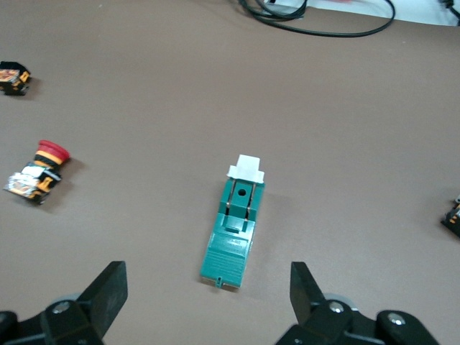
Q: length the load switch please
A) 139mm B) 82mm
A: A) 139mm
